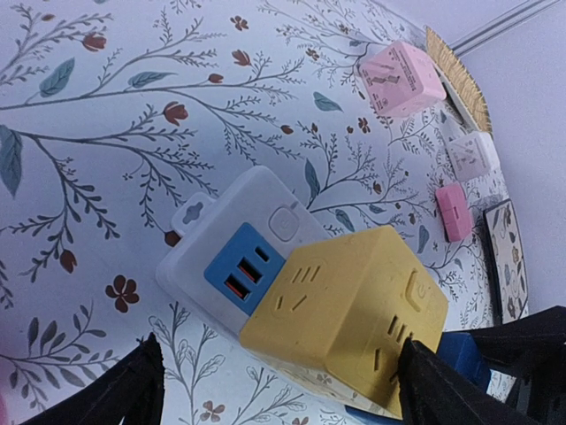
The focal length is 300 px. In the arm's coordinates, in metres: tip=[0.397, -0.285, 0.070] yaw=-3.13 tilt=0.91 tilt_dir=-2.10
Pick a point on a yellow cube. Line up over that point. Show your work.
Yellow cube: at (340, 309)
Going straight down, the gripper lands at: (281, 360)
Offset right in the picture ~ 0.010 m
Offset up in the picture ~ 0.018 m
Picture right, in the arm's axes = (cos(yaw), sin(yaw)) = (cos(-3.13), sin(-3.13)) = (-1.000, -0.012)
Picture up, in the arm's axes = (-sin(yaw), cos(yaw)) = (0.012, -1.000)
Move = offset right * picture right + offset up * picture up = 0.010 * (-1.000, -0.012) + 0.018 * (0.012, -1.000) = (-0.010, -0.018) m
Goal = tip + move = (0.397, -0.285) + (-0.010, -0.018) = (0.387, -0.303) m
Distance to move = sqrt((-0.010)**2 + (-0.018)**2) = 0.021 m
Already lined up (within 0.02 m)? 0.021 >= 0.02, so no
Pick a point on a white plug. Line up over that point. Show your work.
White plug: at (215, 232)
Going straight down, the gripper lands at: (281, 360)
Offset right in the picture ~ -0.014 m
Offset up in the picture ~ 0.049 m
Picture right, in the arm's axes = (cos(yaw), sin(yaw)) = (cos(-3.13), sin(-3.13)) = (-1.000, -0.012)
Picture up, in the arm's axes = (-sin(yaw), cos(yaw)) = (0.012, -1.000)
Move = offset right * picture right + offset up * picture up = -0.014 * (-1.000, -0.012) + 0.049 * (0.012, -1.000) = (0.015, -0.049) m
Goal = tip + move = (0.397, -0.285) + (0.015, -0.049) = (0.412, -0.334) m
Distance to move = sqrt(0.015**2 + (-0.049)**2) = 0.051 m
Already lined up (within 0.02 m)? 0.051 >= 0.02, so no
